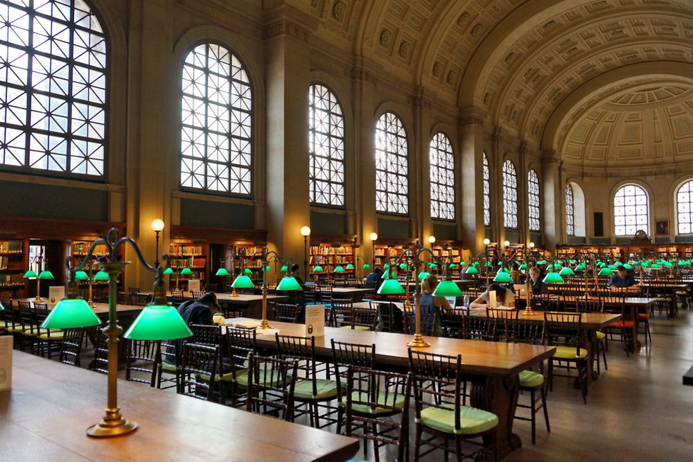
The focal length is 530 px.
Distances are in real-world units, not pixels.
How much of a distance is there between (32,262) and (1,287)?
1.61 metres

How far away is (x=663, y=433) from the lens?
5.19 meters

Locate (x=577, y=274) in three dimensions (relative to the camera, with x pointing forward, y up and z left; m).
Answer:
(19.33, -1.60, -8.47)

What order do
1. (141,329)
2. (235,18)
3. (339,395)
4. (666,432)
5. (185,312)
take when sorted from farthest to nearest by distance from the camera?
(235,18) → (185,312) → (666,432) → (339,395) → (141,329)

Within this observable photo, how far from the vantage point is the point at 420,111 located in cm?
2369

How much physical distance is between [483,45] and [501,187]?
8.25m

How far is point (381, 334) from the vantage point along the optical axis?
6430 mm

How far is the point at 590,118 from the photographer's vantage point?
128 feet

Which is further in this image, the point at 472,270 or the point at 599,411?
the point at 472,270

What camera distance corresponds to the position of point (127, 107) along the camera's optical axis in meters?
13.4

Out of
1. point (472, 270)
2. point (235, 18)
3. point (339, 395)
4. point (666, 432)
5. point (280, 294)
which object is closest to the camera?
point (339, 395)

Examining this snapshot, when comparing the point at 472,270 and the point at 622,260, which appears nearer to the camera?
the point at 472,270

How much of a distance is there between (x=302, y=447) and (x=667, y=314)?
15383mm

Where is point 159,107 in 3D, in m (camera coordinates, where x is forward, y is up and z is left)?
(13.88, 3.25, 4.92)

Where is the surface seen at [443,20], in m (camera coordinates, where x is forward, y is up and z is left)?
(22.73, 9.09, -4.20)

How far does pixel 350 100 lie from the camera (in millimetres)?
20234

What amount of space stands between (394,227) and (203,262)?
9.42 m

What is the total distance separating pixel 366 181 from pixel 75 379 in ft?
56.4

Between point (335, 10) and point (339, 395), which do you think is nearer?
point (339, 395)

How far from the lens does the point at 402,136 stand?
915 inches

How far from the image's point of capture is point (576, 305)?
27.7 feet

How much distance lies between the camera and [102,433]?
2.60 meters

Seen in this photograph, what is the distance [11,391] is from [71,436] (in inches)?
47.3
